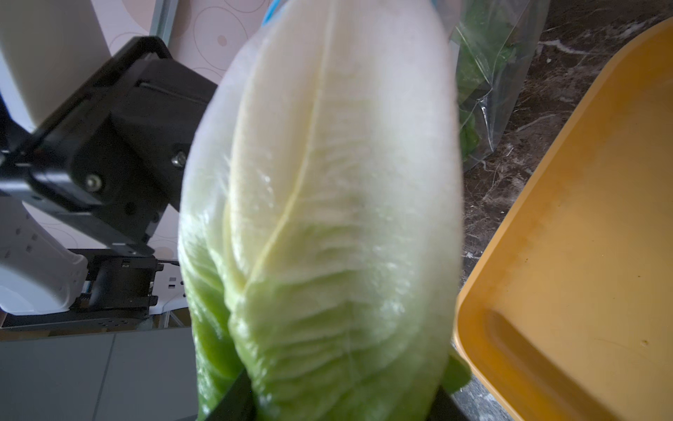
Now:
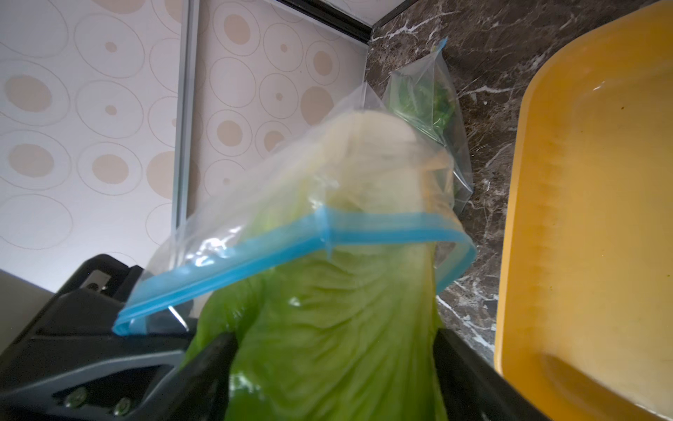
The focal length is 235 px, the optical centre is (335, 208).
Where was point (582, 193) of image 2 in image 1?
[602, 185]
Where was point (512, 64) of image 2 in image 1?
[602, 23]
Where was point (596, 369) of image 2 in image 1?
[531, 331]
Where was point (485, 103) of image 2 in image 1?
[548, 61]
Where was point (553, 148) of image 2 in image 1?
[602, 130]
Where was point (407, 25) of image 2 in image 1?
out of view
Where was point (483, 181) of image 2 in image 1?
[506, 145]
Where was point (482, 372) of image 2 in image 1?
on the gripper
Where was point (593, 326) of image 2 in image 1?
[547, 299]
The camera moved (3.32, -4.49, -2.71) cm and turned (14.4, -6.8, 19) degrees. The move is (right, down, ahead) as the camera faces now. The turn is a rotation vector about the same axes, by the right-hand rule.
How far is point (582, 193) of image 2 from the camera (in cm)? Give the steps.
In image 1: (602, 185)
Lens distortion: small
Without the rotation = (602, 185) rotated by (-14.4, 6.8, -19) degrees = (645, 144)
Parallax in x = 645 - 582 = 63 px
Pixels from centre = 645 - 335 = 310 px
Depth = (focal length × move right - pixels from centre × move ahead) / parallax = (235 × 3.32 - 310 × (-2.71)) / 63 = (780.2 - (-840.1)) / 63 = 1620.3 / 63 = 25.7 cm
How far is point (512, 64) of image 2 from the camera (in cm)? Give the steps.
In image 1: (602, 23)
Lens distortion: small, but non-square pixels can throw off triangulation
Depth by eye ≈ 32.6 cm
